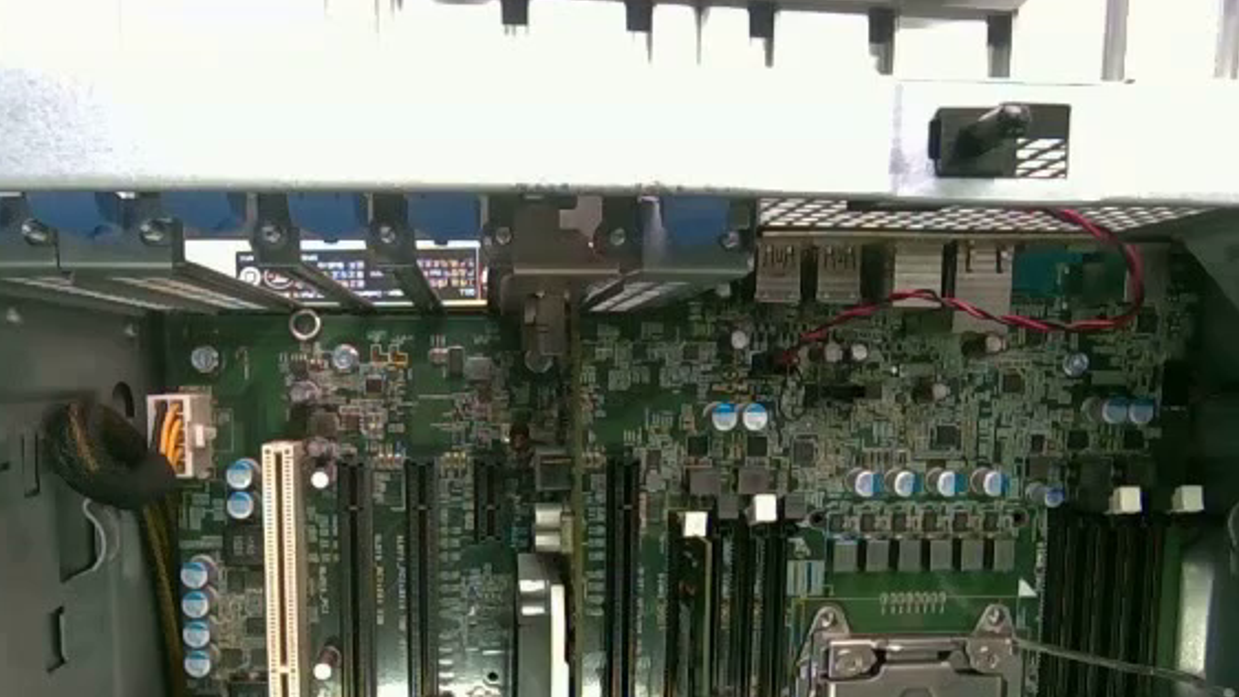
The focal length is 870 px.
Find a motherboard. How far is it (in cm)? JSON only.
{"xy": [631, 528], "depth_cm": 26.3}
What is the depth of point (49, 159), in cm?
11.0
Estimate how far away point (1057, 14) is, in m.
0.28
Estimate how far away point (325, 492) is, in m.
0.26
